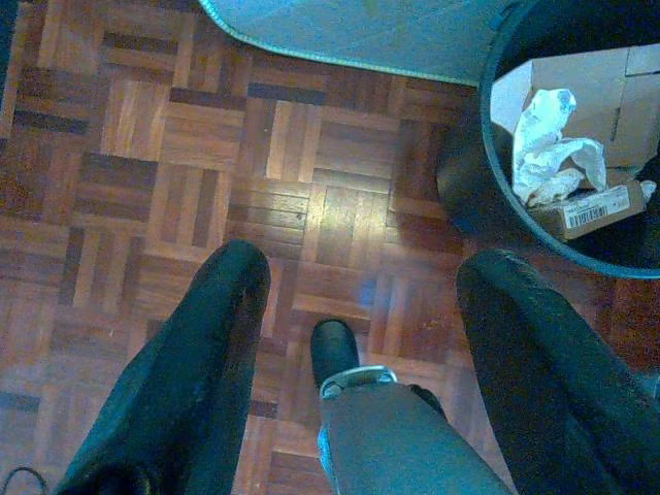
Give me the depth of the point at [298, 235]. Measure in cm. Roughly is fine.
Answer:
65 cm
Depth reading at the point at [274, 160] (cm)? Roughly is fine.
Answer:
66 cm
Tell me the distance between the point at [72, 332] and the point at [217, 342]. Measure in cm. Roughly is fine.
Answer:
70 cm
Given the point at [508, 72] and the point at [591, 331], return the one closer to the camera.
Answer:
the point at [591, 331]
